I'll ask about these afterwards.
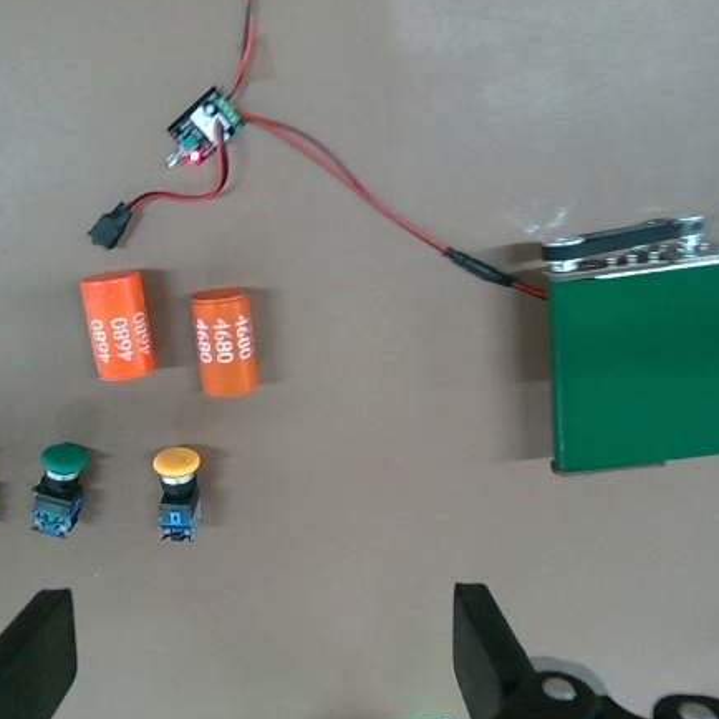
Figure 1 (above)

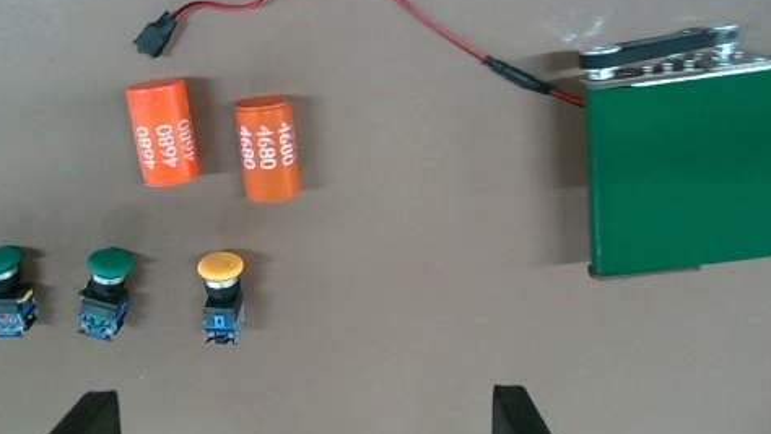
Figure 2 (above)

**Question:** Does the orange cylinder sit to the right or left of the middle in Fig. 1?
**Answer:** left

